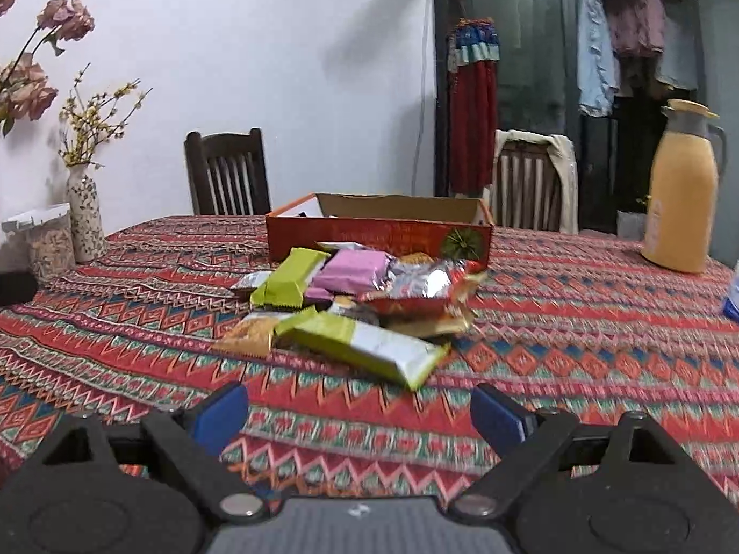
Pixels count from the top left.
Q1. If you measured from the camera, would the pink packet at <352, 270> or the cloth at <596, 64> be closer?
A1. The pink packet.

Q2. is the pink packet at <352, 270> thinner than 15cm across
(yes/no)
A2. Yes.

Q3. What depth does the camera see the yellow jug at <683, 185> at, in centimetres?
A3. 49.4cm.

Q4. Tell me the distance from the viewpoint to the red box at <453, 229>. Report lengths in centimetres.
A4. 51.1cm.

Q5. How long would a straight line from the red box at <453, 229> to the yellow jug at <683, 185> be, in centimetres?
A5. 43.5cm.

